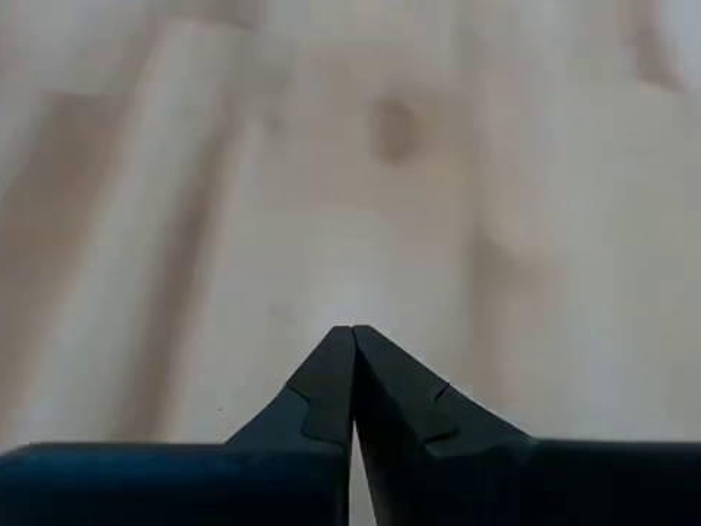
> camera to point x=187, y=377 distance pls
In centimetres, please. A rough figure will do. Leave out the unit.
14
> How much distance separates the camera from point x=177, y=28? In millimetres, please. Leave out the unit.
214
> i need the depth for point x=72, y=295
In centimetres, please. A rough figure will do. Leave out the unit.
15
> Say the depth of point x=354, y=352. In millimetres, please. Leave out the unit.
89
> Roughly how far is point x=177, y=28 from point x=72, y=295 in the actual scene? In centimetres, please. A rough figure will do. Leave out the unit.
14
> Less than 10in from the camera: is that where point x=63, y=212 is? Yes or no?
Yes
